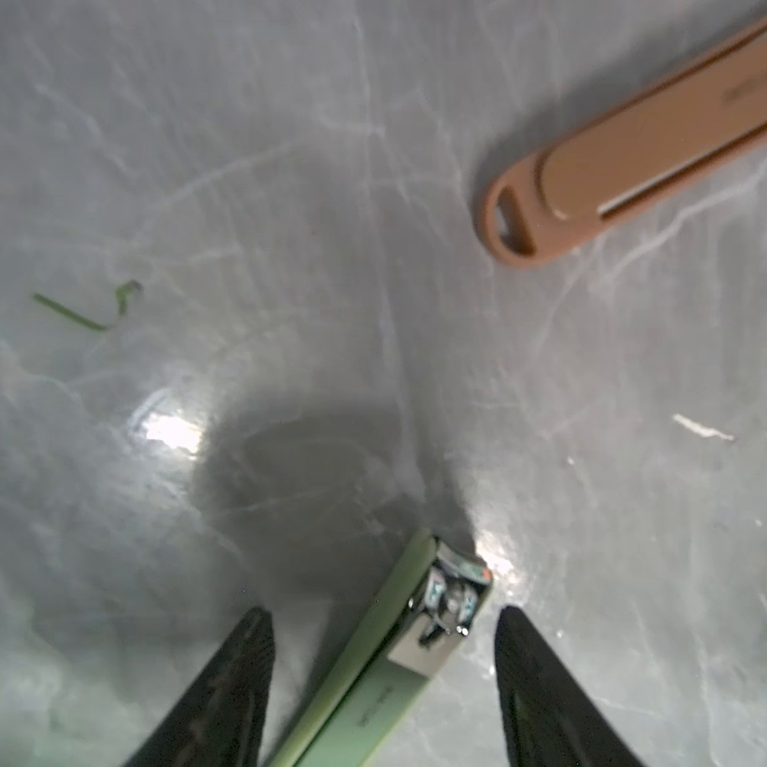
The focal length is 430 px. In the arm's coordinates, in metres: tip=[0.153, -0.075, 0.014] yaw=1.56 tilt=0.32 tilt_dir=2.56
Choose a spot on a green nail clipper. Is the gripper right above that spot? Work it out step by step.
Green nail clipper: at (376, 697)
Where the gripper would land: (392, 629)
Offset right in the picture ≈ -0.004 m
Offset up in the picture ≈ -0.017 m
Picture right, in the arm's axes = (cos(yaw), sin(yaw)) = (cos(1.56), sin(1.56)) = (0.011, 1.000)
Picture up, in the arm's axes = (-sin(yaw), cos(yaw)) = (-1.000, 0.011)
Move = offset right × picture right + offset up × picture up = -0.004 × (0.011, 1.000) + (-0.017) × (-1.000, 0.011) = (0.017, -0.004) m
Goal = tip + move = (0.153, -0.075) + (0.017, -0.004) = (0.170, -0.079) m
Length of the move = √(0.017² + (-0.004)²) = 0.017 m
Lined up (within 0.02 m)? 0.017 < 0.02, so yes
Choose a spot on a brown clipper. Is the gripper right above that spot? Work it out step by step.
Brown clipper: at (662, 139)
Where the gripper would land: (392, 629)
Offset right in the picture ≈ 0.051 m
Offset up in the picture ≈ 0.096 m
Picture right, in the arm's axes = (cos(yaw), sin(yaw)) = (cos(1.56), sin(1.56)) = (0.011, 1.000)
Picture up, in the arm's axes = (-sin(yaw), cos(yaw)) = (-1.000, 0.011)
Move = offset right × picture right + offset up × picture up = 0.051 × (0.011, 1.000) + 0.096 × (-1.000, 0.011) = (-0.095, 0.052) m
Goal = tip + move = (0.153, -0.075) + (-0.095, 0.052) = (0.058, -0.023) m
Length of the move = √((-0.095)² + 0.052²) = 0.108 m
Lined up (within 0.02 m)? 0.108 ≥ 0.02, so no
